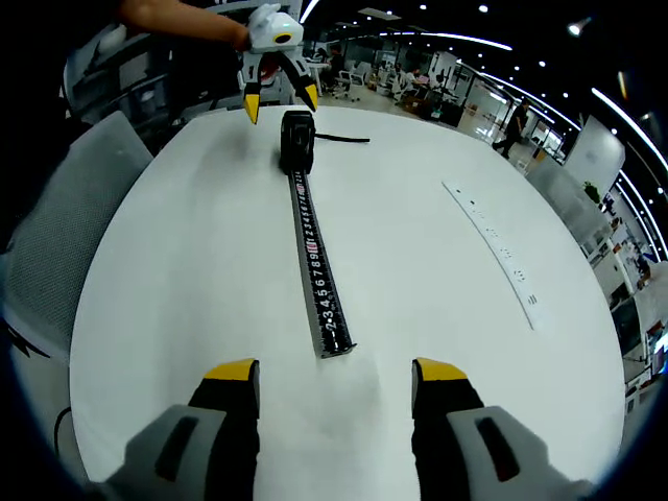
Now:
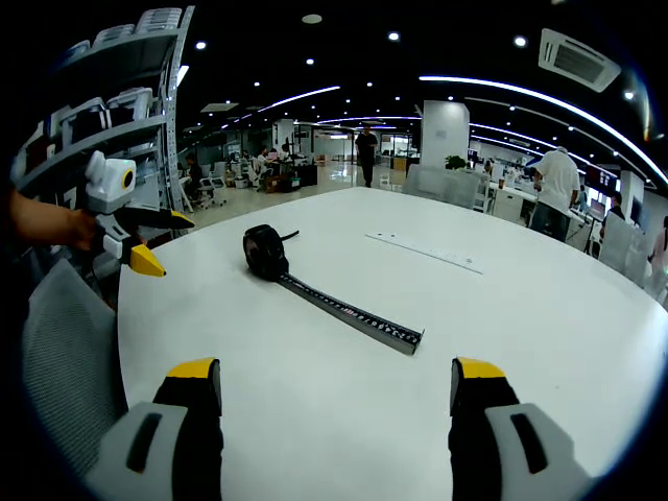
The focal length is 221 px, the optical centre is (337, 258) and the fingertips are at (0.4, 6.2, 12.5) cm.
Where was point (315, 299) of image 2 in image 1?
[299, 211]
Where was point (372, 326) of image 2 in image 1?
[314, 285]
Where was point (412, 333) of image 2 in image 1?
[344, 333]
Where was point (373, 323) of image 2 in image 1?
[319, 281]
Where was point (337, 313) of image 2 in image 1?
[301, 242]
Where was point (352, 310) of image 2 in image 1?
[318, 249]
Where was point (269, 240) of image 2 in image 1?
[304, 129]
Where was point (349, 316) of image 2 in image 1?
[305, 254]
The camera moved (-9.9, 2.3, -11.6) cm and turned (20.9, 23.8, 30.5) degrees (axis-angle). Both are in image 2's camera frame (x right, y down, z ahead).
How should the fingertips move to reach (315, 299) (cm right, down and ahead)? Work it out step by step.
Same point in image 1: (299, 211)
Lens distortion: small
Without the rotation = (299, 211) rotated by (-20.9, -23.8, -30.5) degrees = (193, 348)
Shift in x = 193 - 315 = -122 px
Pixels from centre = 193 - 337 = -144 px
Depth = (focal length * move right - pixels from centre * move ahead) / shift = (221 * (-9.9) - (-144) * (-11.6)) / (-122) = (-2187.9 - 1670.4) / (-122) = -3858.3 / (-122) = 31.6 cm
Right of the camera = (x - centre x) * depth / focal length = (315 - 337) * 31.6 / 221 = -3.1 cm
Down from the camera = (y - centre y) * depth / focal length = (299 - 258) * 31.6 / 221 = 5.9 cm
Offset = (right, down, depth) - fingertips = (-3.1, 5.9, 31.6) - (0.4, 6.2, 12.5) = (-3.5, -0.3, 19.1) cm
Would closing now pinch that exact spot? no
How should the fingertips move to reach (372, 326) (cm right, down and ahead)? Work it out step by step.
Same point in image 1: (314, 285)
Lens distortion: small
Without the rotation = (314, 285) rotated by (-20.9, -23.8, -30.5) degrees = (253, 421)
Shift in x = 253 - 372 = -119 px
Pixels from centre = 253 - 337 = -84 px
Depth = (focal length * move right - pixels from centre * move ahead) / shift = (221 * (-9.9) - (-84) * (-11.6)) / (-119) = (-2187.9 - 974.4) / (-119) = -3162.3 / (-119) = 26.6 cm
Right of the camera ≈ 4.4 cm
Down from the camera ≈ 8.5 cm
Offset = (right, down, depth) - fingertips = (4.4, 8.5, 26.6) - (0.4, 6.2, 12.5) = (4.0, 2.3, 14.1) cm
Would closing now pinch that exact spot? no
